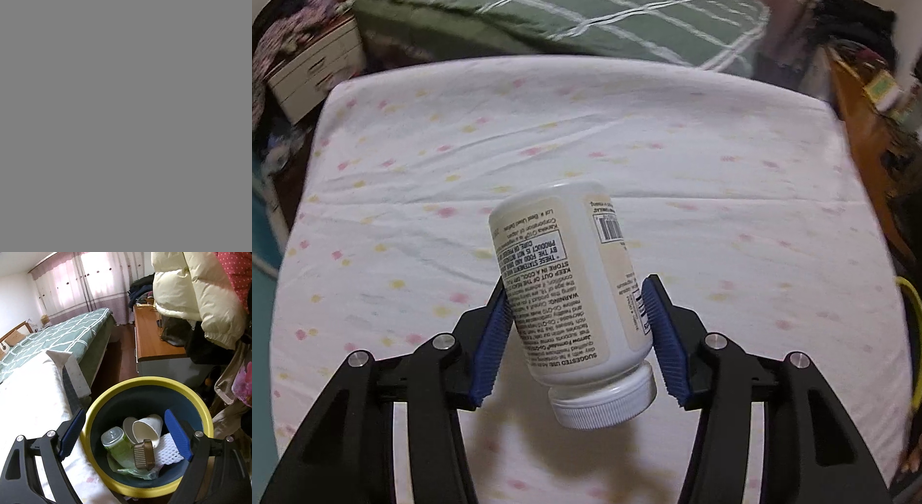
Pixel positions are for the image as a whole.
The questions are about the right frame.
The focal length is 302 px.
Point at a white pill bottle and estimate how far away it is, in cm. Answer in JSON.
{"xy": [568, 280], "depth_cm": 9.1}
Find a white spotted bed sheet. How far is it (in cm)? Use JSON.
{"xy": [529, 124], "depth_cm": 22.8}
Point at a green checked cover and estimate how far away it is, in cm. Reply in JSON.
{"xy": [558, 2], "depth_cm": 82.5}
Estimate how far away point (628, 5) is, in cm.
86.6
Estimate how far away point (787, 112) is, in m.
0.262
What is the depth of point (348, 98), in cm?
21.4
